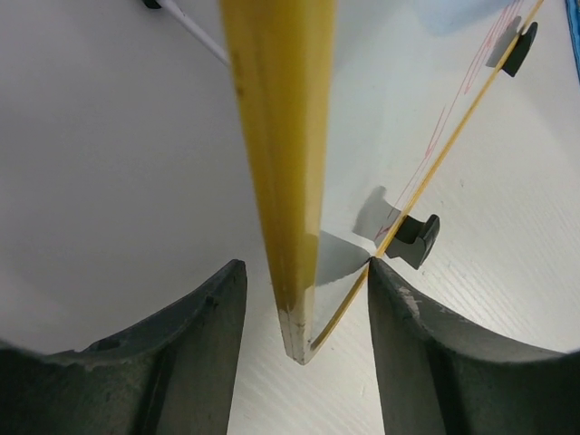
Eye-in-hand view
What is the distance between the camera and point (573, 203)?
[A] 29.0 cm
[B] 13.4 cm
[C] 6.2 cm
[A] 29.0 cm
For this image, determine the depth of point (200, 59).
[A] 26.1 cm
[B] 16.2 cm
[B] 16.2 cm
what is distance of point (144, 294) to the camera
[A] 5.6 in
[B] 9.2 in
[A] 5.6 in
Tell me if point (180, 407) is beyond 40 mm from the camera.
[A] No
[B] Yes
[B] Yes
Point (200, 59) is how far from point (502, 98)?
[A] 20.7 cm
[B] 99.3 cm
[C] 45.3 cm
[A] 20.7 cm
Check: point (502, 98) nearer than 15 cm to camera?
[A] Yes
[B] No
[B] No
